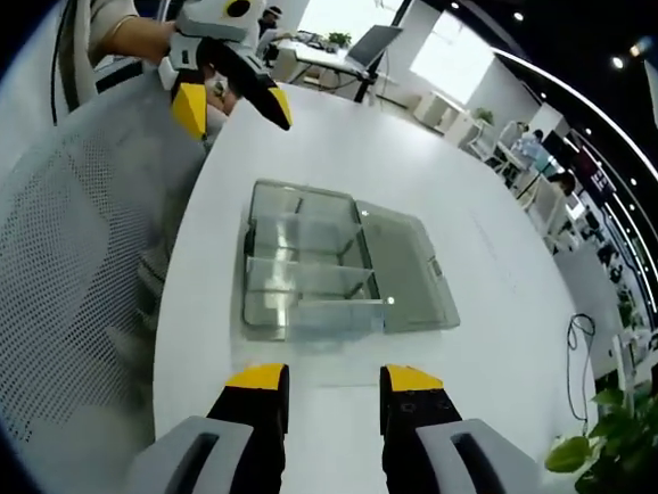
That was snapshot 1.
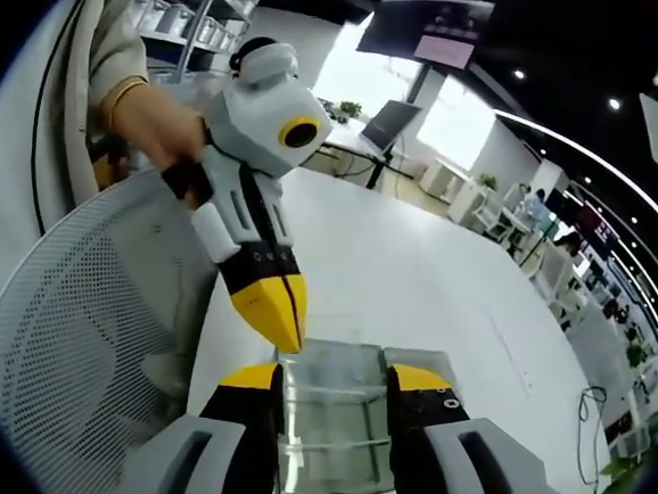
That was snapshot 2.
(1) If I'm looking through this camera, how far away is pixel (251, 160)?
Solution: 14.5cm
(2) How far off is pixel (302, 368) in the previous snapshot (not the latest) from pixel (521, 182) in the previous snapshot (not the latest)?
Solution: 437.9cm
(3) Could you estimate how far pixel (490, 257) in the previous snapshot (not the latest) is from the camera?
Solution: 42.2cm
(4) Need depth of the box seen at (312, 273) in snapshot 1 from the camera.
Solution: 20.3cm
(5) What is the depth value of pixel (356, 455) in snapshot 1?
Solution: 14.8cm
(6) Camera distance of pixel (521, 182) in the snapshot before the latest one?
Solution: 293.1cm
